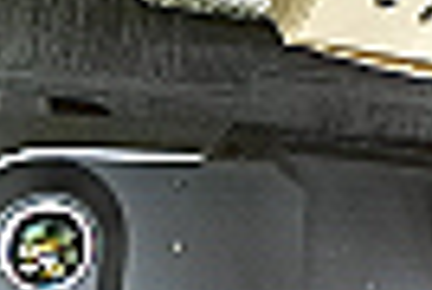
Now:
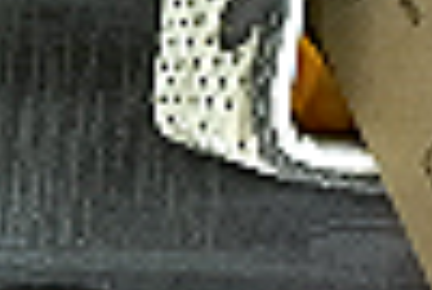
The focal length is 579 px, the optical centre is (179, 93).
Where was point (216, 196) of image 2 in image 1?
[178, 44]
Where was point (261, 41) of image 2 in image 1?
out of view
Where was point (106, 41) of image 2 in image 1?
out of view
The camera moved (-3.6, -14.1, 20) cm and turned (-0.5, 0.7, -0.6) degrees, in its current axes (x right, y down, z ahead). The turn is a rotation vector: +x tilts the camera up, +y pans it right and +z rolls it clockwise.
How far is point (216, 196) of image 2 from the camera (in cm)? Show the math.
Match in image 1: (178, 44)
Lens distortion: small
Without the rotation = (178, 44) rotated by (0.5, -0.7, 0.6) degrees = (171, 39)
Shift in y = 39 − 196 = -157 px
Pixels from centre = 39 − 93 = -54 px
Depth = (focal length × move down − pixels from centre × move ahead) / shift = (579 × (-14.1) − (-54) × 20) / (-157) = (-8163.9 − (-1080)) / (-157) = -7083.9 / (-157) = 45.1 cm
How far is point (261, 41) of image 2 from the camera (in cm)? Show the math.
Match in image 1: out of view, so can't triangulate
Estimated depth ≈ 28.3 cm
